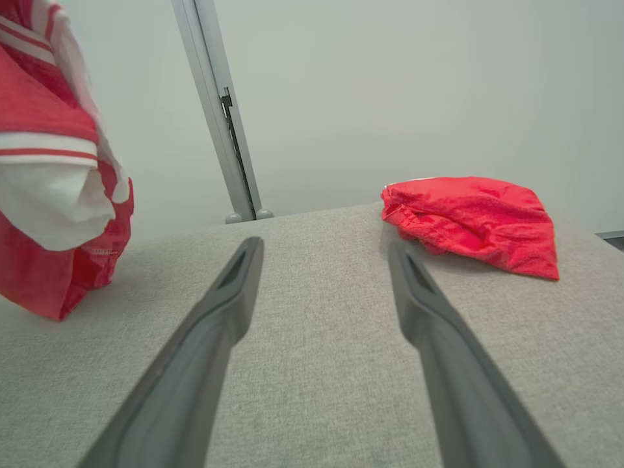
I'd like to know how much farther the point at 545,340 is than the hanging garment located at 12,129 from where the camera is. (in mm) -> The point at 545,340 is 32 millimetres farther back.
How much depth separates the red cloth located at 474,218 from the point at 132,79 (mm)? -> 302 millimetres.
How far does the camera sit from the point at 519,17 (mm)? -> 518 millimetres or so.
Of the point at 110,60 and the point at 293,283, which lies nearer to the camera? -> The point at 293,283 is closest.
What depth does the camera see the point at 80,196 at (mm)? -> It's roughly 199 millimetres from the lens.
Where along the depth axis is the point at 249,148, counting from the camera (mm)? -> The point at 249,148 sits about 638 millimetres away.
